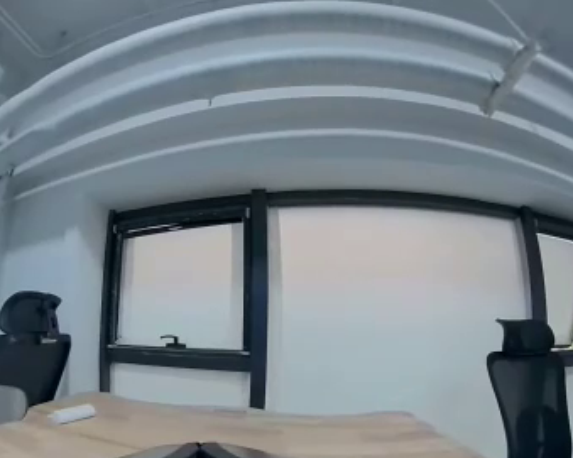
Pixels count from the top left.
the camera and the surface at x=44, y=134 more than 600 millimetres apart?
yes

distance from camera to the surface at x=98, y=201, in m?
1.245

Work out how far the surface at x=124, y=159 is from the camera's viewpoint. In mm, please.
1205

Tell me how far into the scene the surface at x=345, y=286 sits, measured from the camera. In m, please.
1.251

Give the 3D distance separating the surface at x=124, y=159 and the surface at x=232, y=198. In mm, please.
608

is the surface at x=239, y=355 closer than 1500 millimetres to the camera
yes

